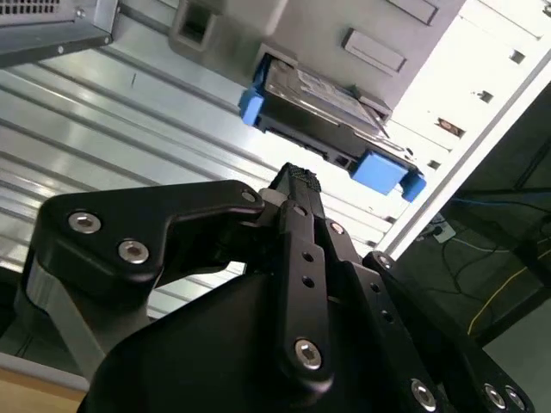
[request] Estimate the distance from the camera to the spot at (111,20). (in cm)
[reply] 29.5
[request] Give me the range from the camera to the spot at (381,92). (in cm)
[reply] 31.8
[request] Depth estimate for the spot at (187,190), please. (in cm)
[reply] 10.2
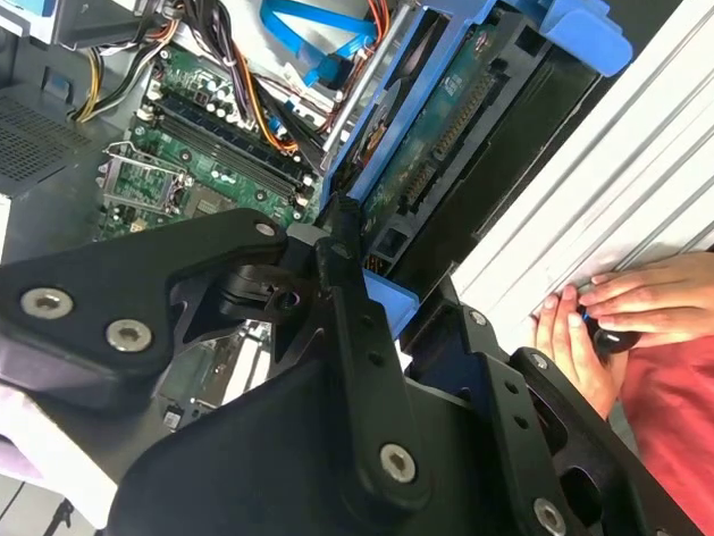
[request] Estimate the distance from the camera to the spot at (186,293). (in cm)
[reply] 9.4
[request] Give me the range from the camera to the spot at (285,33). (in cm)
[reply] 22.7
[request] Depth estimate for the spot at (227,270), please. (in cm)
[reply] 10.2
